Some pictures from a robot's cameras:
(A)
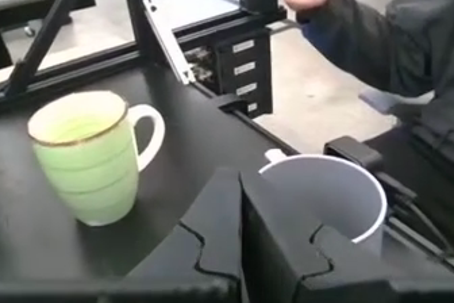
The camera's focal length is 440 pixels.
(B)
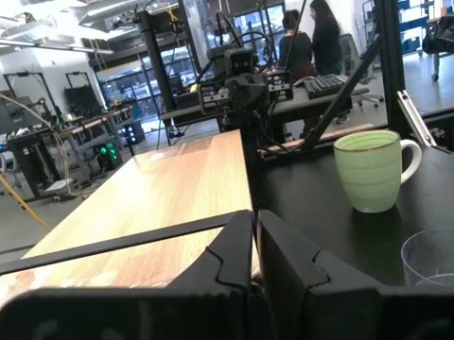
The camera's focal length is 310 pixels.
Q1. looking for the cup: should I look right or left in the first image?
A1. Left

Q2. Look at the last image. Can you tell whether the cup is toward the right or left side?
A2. Right

